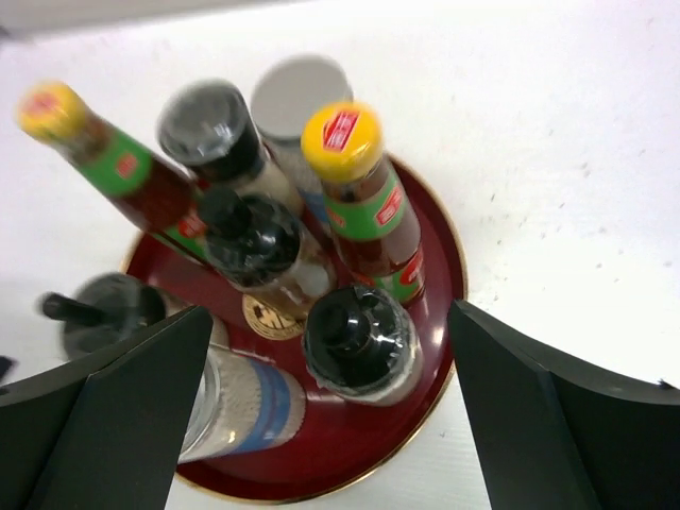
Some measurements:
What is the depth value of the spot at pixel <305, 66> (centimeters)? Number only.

24.2

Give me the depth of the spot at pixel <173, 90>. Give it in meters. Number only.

0.489

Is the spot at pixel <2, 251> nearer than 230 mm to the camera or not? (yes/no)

No.

